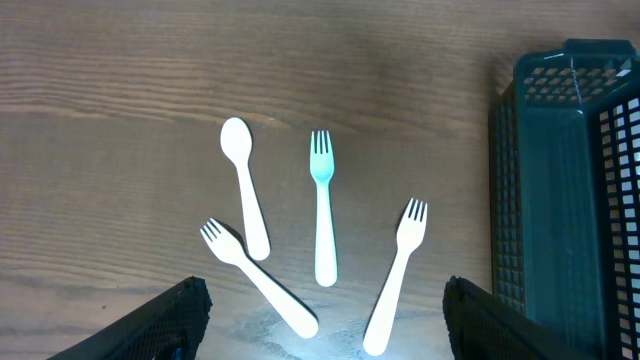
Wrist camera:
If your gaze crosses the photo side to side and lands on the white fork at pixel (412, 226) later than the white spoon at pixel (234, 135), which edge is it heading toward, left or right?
right
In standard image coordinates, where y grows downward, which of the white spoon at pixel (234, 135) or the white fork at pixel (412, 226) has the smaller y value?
the white spoon
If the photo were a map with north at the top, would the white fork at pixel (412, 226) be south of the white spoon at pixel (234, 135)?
yes
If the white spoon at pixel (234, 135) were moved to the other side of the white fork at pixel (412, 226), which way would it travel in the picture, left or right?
right
